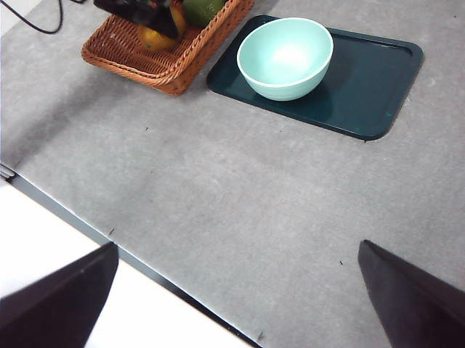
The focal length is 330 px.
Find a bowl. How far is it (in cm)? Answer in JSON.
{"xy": [285, 58], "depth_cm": 46.7}
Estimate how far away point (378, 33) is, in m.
0.473
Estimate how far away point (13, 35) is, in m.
0.693
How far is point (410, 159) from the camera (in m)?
0.372
